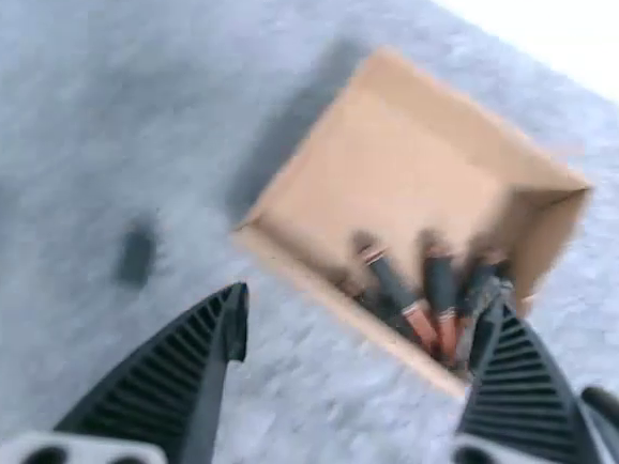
### Camera distance of the sleeve at (135,253), in centimetres?
29.4 cm

### How long is it, the sleeve at (135,253), in centimetres?
4.3 cm

### Does the sleeve at (135,253) fit in 5 cm of space side to side? (Y/N)
Y

### How far does the box at (405,165) lie from the point of view of this shot, in centimetres?
32.6 cm

